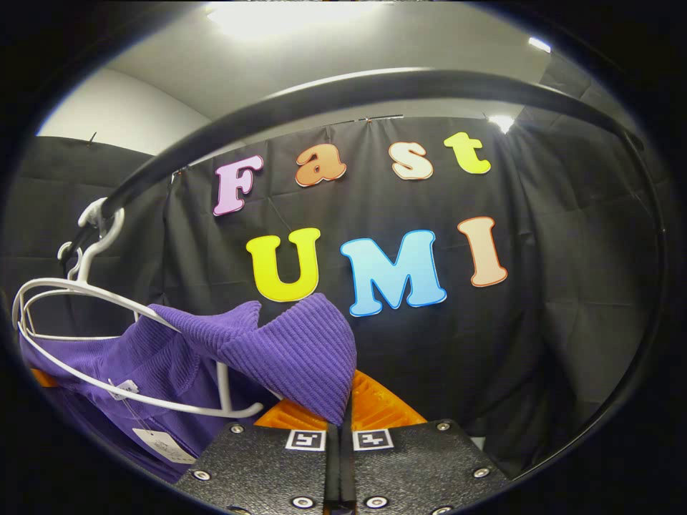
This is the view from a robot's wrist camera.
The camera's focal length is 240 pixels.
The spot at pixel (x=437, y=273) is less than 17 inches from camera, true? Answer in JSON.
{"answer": false}
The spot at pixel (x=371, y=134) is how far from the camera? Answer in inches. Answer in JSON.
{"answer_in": 40.8}
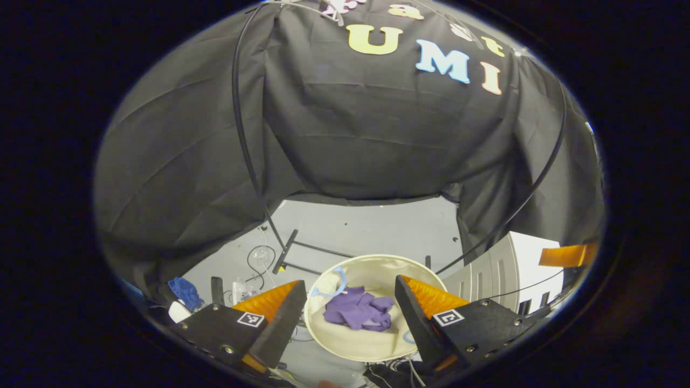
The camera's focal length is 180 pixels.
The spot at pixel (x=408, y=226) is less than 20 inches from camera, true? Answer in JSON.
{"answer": false}
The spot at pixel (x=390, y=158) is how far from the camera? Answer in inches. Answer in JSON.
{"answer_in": 40.8}
